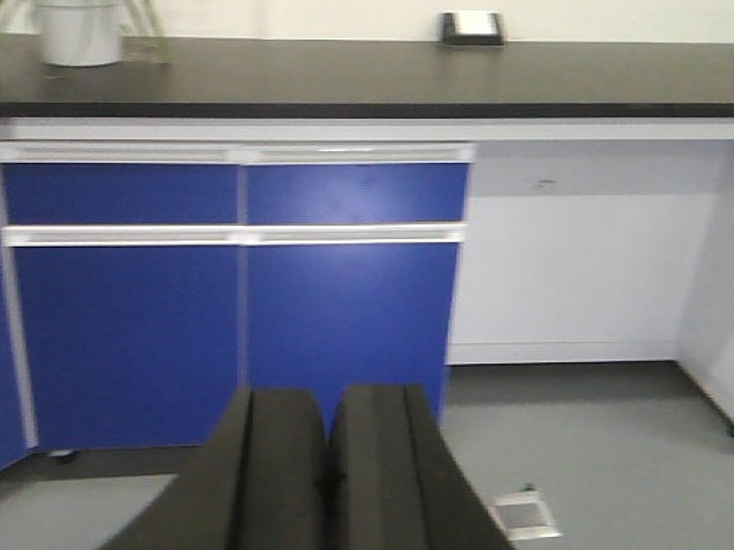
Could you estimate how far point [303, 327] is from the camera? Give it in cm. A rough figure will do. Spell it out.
one hundred thirty-four centimetres

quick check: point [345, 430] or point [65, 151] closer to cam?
point [345, 430]

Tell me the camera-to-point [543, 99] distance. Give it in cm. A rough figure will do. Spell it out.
one hundred twenty-one centimetres

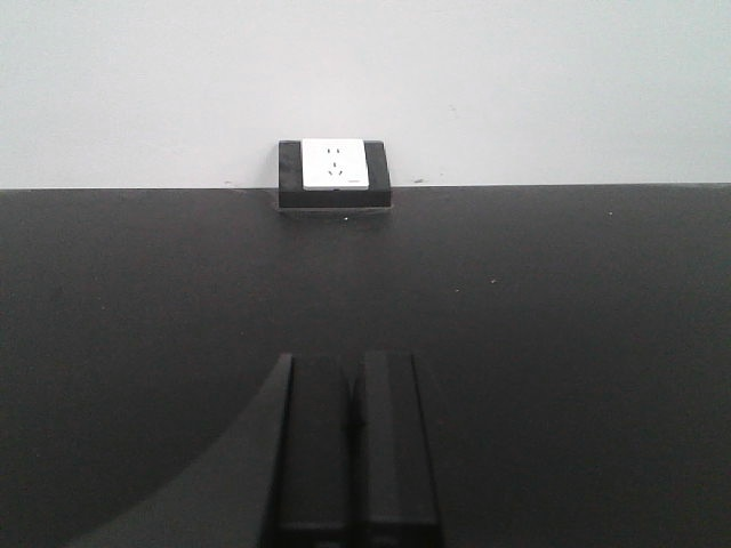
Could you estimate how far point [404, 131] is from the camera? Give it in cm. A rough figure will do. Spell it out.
eighty centimetres

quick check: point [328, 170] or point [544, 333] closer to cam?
point [544, 333]

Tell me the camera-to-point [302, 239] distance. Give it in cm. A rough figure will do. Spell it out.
sixty-four centimetres

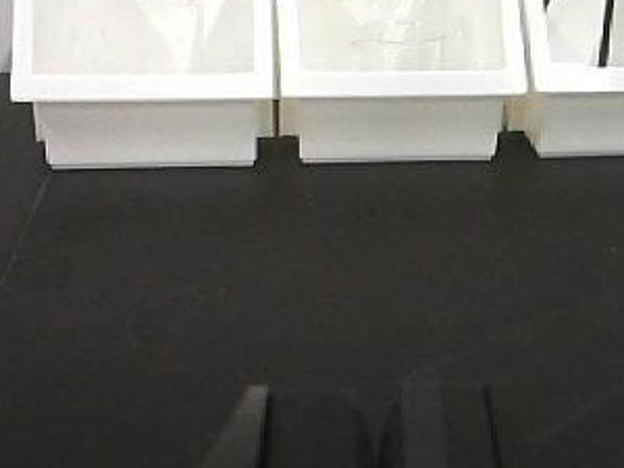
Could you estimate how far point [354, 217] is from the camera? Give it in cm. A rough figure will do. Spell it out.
fifty-nine centimetres

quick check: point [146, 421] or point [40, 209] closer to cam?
point [146, 421]

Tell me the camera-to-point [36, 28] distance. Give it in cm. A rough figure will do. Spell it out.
sixty-three centimetres

